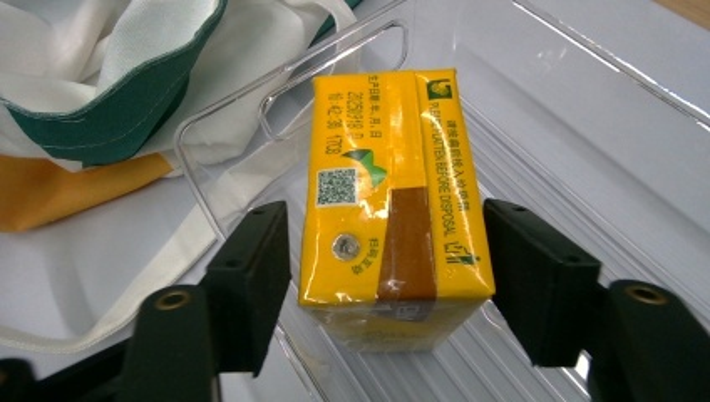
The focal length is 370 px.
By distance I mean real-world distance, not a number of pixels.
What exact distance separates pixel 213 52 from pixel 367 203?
0.173 metres

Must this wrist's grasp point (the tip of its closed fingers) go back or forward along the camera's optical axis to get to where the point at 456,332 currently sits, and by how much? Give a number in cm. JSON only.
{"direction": "forward", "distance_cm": 6.2}

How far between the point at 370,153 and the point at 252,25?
165 mm

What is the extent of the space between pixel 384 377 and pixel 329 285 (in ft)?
0.377

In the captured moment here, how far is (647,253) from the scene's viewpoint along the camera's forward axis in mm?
183

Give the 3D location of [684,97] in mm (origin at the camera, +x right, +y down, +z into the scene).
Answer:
(204, -63, 223)

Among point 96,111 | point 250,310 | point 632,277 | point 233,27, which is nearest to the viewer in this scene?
point 250,310

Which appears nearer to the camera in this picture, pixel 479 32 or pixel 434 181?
pixel 434 181

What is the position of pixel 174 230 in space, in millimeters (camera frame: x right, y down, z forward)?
(-104, 17, 211)

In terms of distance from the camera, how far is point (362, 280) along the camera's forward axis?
0.246 ft

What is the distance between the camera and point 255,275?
7.2 cm

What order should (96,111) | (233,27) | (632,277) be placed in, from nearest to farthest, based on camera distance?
(96,111) → (632,277) → (233,27)

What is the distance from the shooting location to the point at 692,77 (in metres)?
0.229

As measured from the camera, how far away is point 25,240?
0.707ft

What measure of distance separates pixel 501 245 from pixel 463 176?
0.062ft

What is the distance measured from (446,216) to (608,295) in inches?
1.27

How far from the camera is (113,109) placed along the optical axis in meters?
0.153

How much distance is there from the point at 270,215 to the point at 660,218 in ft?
0.681

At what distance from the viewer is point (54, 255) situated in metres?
0.210

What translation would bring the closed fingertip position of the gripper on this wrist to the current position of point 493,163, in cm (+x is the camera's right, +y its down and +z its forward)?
(7.2, -2.8, 10.0)

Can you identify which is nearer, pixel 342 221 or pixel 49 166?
pixel 342 221

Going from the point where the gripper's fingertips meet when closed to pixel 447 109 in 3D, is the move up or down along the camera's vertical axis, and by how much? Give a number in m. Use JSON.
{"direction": "up", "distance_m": 0.030}

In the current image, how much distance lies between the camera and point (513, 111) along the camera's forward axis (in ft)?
0.749

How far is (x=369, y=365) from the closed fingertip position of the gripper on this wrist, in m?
0.092

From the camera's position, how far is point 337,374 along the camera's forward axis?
0.171 metres

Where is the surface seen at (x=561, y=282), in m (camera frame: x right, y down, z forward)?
(0.038, 0.015, 0.067)
